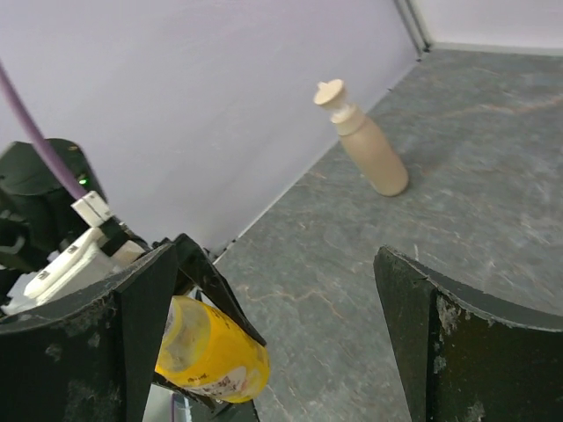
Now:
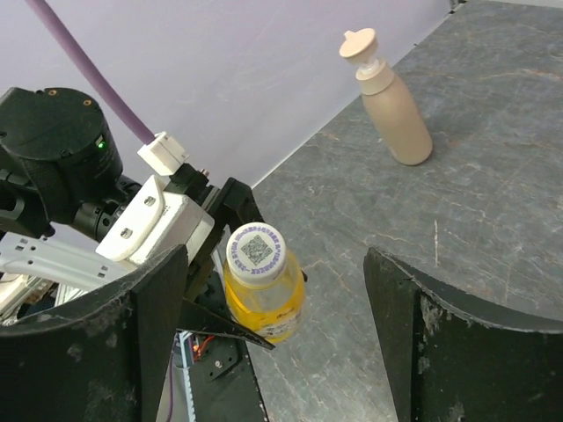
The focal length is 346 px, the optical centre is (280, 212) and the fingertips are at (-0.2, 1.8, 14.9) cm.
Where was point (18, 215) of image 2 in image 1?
[17, 250]
